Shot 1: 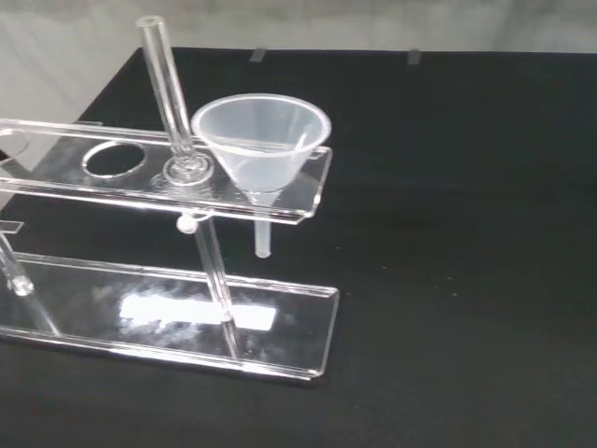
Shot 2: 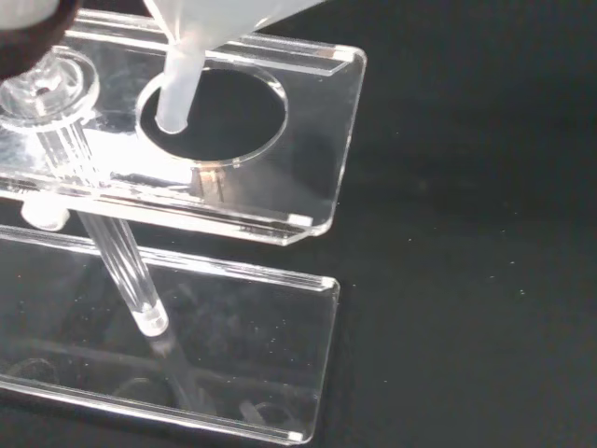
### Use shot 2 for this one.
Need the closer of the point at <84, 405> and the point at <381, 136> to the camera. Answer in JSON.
{"answer": "point at <84, 405>"}

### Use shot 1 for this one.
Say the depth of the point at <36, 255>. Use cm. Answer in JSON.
{"answer_cm": 61.4}

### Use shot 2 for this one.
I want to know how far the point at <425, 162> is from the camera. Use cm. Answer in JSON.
{"answer_cm": 39.9}

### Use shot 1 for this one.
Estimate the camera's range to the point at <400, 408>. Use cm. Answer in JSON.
{"answer_cm": 45.5}

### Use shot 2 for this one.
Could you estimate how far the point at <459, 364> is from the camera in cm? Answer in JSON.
{"answer_cm": 31.4}

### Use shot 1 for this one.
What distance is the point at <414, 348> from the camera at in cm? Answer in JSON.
{"answer_cm": 49.4}

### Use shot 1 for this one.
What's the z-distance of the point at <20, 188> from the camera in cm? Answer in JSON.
{"answer_cm": 40.2}

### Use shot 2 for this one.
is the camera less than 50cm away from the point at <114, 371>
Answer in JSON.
{"answer": true}

